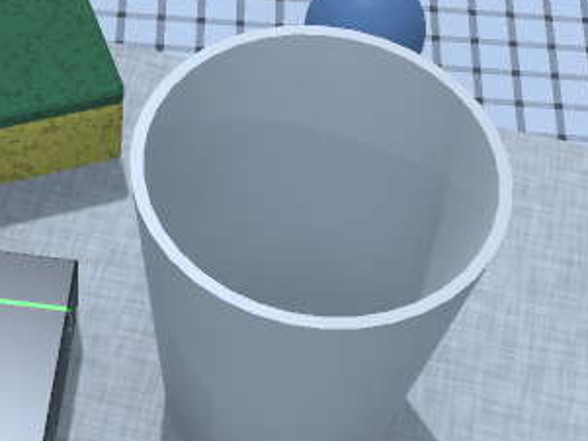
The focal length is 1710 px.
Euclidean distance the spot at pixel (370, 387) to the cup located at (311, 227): 7.4 cm.
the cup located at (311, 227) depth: 45.9 cm.
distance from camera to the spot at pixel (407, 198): 43.5 cm.
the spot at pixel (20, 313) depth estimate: 44.2 cm.
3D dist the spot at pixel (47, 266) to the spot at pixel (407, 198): 9.7 cm.
